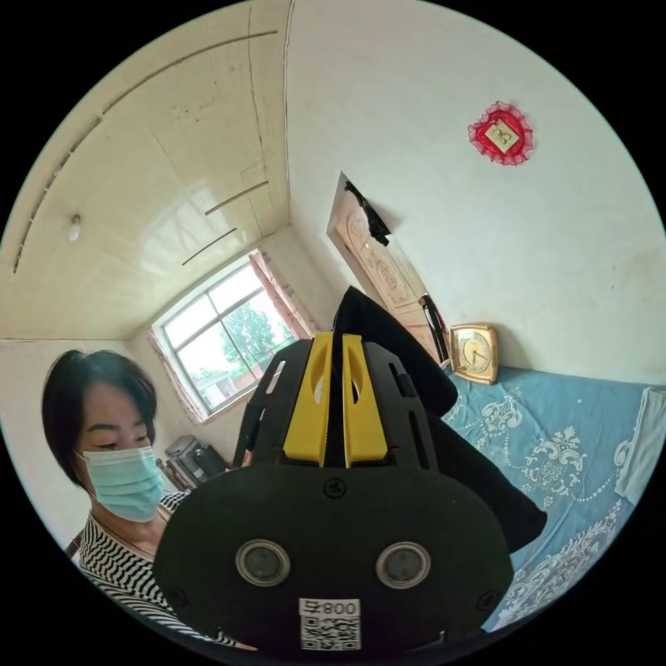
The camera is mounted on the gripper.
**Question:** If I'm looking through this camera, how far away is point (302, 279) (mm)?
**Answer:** 3229 millimetres

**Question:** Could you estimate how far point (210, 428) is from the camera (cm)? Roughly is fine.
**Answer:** 343 centimetres

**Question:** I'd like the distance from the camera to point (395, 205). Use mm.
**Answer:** 1064 millimetres

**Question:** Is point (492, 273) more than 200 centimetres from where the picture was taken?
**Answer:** No

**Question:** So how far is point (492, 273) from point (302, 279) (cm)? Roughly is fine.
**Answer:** 291 centimetres

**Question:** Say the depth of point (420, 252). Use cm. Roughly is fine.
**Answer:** 117 centimetres

